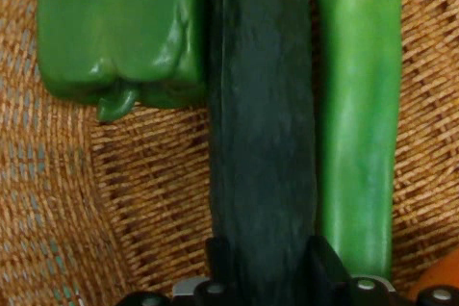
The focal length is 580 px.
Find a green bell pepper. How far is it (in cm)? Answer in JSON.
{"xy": [120, 37], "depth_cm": 20.2}
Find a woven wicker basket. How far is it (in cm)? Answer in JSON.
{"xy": [56, 212], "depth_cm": 25.9}
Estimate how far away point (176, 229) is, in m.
0.26
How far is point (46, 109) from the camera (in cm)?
26.2
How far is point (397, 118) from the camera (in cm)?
23.1
